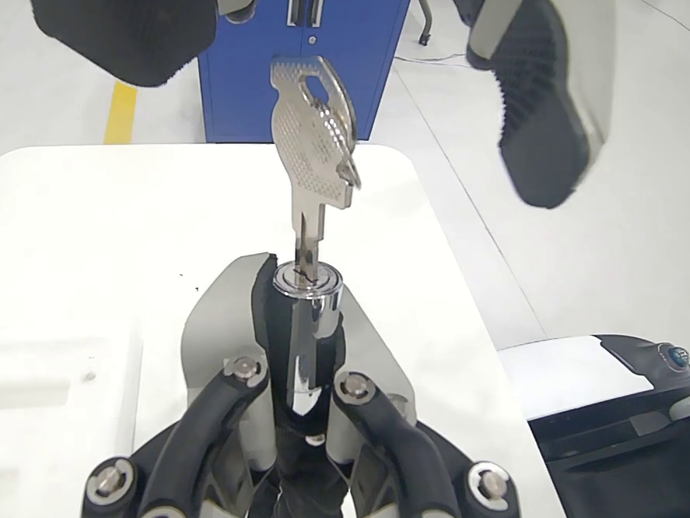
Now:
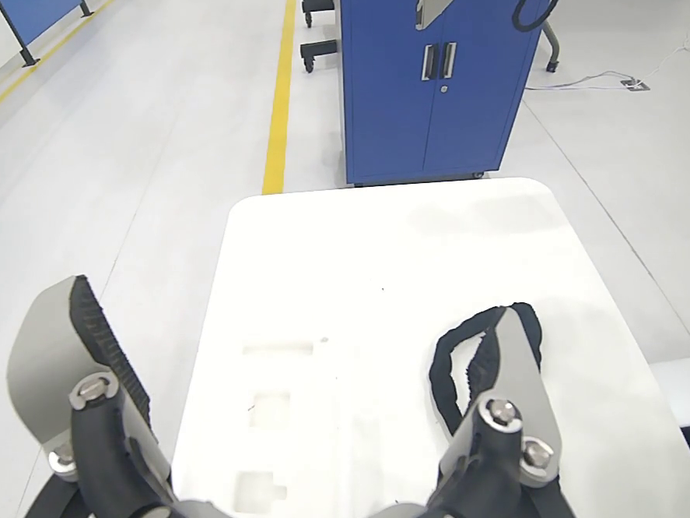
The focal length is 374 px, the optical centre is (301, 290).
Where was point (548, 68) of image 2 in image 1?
[421, 41]
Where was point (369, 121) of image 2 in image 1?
[228, 68]
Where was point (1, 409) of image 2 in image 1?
out of view
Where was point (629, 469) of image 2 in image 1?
out of view
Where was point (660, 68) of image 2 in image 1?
hidden
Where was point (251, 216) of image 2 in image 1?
[20, 177]
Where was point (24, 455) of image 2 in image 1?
out of view
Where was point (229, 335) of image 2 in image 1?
out of view
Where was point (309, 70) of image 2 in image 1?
hidden
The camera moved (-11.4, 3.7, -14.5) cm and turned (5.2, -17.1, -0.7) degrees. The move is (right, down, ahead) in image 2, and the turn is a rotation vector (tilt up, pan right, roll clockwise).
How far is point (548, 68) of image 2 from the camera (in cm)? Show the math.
Match in image 1: (421, 41)
Lens distortion: too large to triangulate
Estimated depth ≈ 207.5 cm
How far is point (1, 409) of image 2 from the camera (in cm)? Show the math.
Match in image 1: out of view, so can't triangulate
Estimated depth ≈ 117.6 cm
